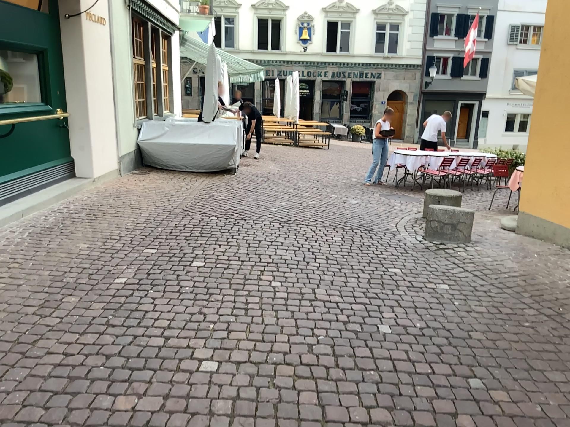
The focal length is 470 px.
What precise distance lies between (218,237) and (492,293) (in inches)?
100

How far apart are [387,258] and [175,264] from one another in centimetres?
193

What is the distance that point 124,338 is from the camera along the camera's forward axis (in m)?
2.71

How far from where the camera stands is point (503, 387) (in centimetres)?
243

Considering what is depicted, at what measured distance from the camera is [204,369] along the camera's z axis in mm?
2439

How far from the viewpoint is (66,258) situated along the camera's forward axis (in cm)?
394

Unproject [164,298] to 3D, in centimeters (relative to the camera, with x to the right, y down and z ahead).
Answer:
(-80, 58, 327)

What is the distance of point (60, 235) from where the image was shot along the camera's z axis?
177 inches

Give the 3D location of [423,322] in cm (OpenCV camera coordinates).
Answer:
(93, 71, 309)

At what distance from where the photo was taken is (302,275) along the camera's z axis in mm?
3840

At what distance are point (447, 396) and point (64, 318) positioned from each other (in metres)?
2.24

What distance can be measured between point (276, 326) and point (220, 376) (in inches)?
24.7

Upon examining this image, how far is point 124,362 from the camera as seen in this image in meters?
2.47

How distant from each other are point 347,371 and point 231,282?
139cm

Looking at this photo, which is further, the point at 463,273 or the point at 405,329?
the point at 463,273

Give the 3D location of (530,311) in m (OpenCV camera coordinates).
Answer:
(1.78, 0.70, 3.38)

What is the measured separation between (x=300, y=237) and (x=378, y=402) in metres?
2.77

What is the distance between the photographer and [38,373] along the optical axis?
2348 millimetres

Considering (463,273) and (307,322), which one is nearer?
(307,322)

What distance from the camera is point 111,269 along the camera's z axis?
3750 mm
